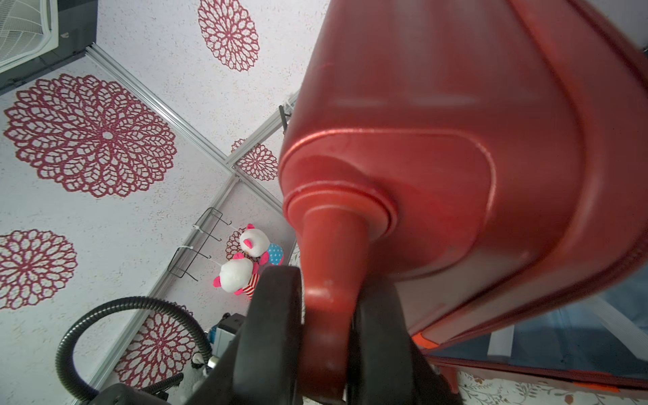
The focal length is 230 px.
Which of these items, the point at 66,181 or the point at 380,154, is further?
the point at 66,181

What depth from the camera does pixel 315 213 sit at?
82mm

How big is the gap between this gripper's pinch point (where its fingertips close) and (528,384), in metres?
0.418

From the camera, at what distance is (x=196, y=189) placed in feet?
2.759

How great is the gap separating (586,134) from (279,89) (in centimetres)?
69.5

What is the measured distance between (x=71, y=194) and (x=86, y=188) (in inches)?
1.32

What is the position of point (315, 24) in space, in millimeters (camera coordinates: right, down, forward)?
(-14, -379, 529)

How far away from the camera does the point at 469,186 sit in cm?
7.0

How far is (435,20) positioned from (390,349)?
0.116 m

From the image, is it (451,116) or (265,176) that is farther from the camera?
(265,176)

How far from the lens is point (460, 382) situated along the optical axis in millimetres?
372

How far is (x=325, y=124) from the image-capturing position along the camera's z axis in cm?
7.5

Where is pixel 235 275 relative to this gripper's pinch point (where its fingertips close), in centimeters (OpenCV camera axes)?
(-30.2, 19.8, 69.8)

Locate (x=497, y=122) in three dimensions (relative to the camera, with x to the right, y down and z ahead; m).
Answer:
(0.050, -0.020, 0.064)

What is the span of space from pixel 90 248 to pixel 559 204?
0.925 metres

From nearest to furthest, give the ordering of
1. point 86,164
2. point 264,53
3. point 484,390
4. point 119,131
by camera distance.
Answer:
point 484,390 → point 264,53 → point 86,164 → point 119,131

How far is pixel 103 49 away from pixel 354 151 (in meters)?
1.051

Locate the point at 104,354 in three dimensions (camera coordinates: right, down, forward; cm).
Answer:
(-57.8, 38.8, 60.4)

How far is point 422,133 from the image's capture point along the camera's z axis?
0.066 meters

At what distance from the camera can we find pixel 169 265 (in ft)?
2.371

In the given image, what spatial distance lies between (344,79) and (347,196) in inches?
1.60

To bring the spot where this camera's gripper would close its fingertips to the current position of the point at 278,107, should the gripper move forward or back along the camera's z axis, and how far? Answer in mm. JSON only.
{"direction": "forward", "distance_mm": 612}

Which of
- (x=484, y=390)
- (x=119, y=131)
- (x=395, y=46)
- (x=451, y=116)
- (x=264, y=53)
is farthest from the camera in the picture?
(x=119, y=131)

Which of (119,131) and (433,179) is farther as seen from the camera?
(119,131)

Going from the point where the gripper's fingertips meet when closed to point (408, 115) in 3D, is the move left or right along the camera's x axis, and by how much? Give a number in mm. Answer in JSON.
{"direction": "right", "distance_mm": 26}

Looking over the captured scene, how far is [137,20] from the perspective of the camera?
25.02 inches

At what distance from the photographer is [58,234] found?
603 mm
